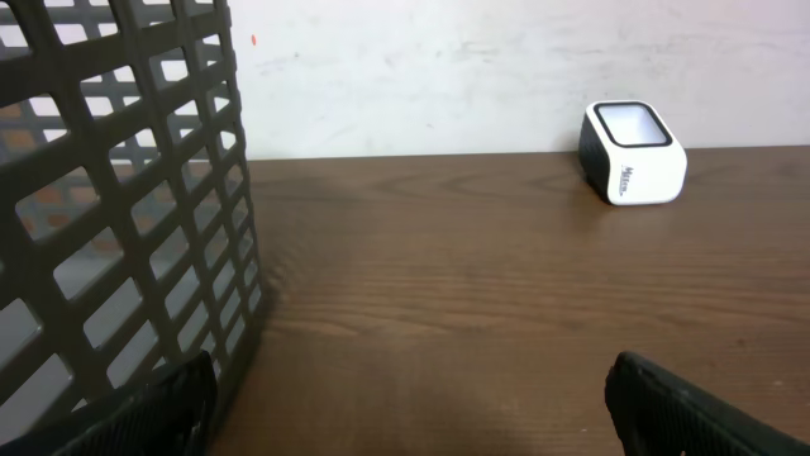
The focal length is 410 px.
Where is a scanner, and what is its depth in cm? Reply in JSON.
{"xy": [634, 153], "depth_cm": 43.8}
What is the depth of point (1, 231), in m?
0.108
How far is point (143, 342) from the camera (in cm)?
17.3
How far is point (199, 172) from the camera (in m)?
0.203
